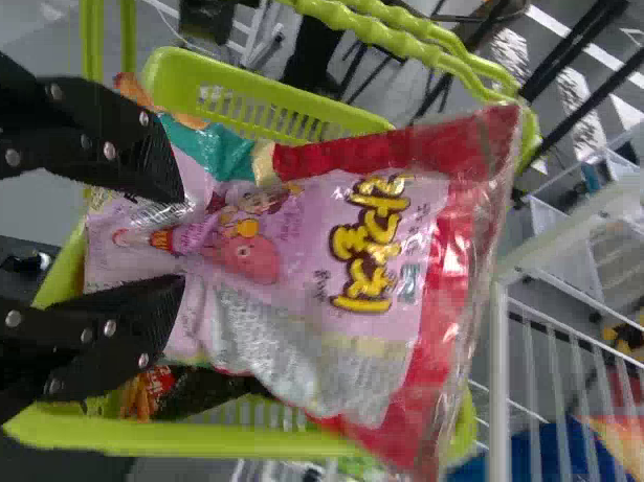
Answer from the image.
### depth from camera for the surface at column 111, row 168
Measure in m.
0.13 m

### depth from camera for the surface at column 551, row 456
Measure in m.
0.35 m

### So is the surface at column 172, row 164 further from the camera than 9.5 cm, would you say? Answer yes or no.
yes

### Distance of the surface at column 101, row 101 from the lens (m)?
0.12 m

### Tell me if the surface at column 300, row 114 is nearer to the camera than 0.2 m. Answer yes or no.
no

